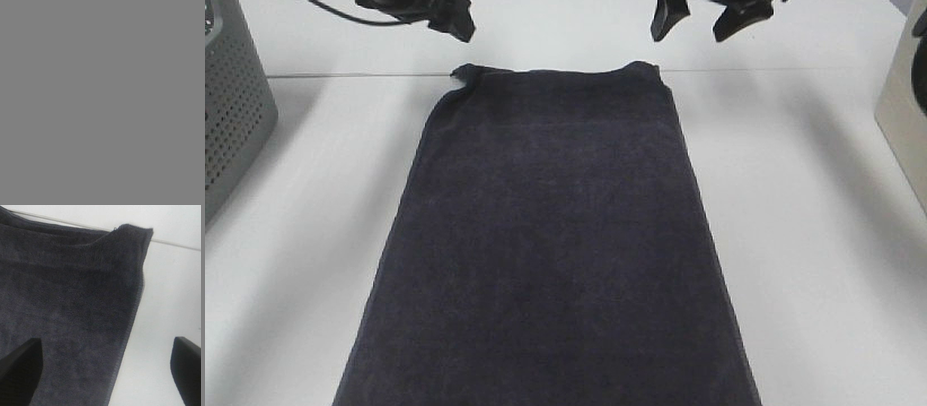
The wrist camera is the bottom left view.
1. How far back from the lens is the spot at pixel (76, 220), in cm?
25.5
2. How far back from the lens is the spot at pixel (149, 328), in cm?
24.4
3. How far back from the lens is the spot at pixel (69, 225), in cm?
25.7
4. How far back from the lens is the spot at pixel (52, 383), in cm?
26.6
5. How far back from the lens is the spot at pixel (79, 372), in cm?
26.2
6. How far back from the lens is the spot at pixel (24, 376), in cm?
9.9
